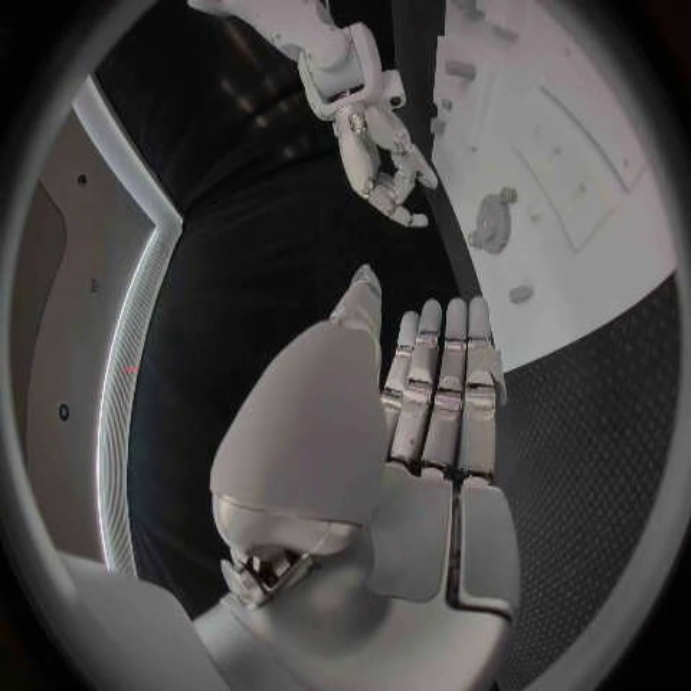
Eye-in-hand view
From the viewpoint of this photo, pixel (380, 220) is 75.6 cm away.
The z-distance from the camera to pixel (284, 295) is 76.1 cm.
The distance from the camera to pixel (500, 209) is 16.4 cm.
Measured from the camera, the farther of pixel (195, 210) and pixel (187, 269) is pixel (195, 210).
